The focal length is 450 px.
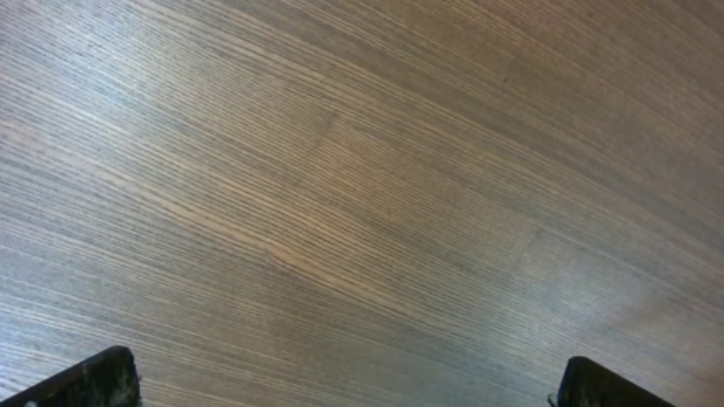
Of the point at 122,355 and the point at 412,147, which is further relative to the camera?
the point at 412,147

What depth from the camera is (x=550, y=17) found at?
11.81 inches

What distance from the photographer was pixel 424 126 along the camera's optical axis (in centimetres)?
28.9

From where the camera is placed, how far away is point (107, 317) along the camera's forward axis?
0.26 m

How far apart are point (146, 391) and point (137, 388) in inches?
8.08

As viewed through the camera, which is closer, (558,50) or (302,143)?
(302,143)

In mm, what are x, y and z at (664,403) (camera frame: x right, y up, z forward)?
(49, -32, 71)

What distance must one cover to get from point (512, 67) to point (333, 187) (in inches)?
5.61

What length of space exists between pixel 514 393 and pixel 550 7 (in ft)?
0.90

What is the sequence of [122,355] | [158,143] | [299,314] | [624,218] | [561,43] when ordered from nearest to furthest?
[122,355] < [158,143] < [299,314] < [561,43] < [624,218]

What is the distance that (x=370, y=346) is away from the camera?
298mm

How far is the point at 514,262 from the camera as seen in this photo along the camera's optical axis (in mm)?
316

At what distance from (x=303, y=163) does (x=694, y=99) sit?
0.967ft

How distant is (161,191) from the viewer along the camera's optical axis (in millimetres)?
257

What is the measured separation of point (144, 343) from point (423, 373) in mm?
184

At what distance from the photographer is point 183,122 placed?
0.26 m

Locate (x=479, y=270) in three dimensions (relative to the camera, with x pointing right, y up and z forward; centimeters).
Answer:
(8.2, -4.7, 31.0)

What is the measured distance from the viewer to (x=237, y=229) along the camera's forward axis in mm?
269

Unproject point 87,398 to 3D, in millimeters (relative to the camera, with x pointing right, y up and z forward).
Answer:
(-49, -34, 76)

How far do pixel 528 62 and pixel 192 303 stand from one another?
0.27 meters

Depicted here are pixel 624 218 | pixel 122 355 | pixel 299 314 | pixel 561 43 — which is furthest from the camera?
pixel 624 218

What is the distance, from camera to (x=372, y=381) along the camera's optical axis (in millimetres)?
301

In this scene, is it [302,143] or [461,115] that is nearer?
[302,143]
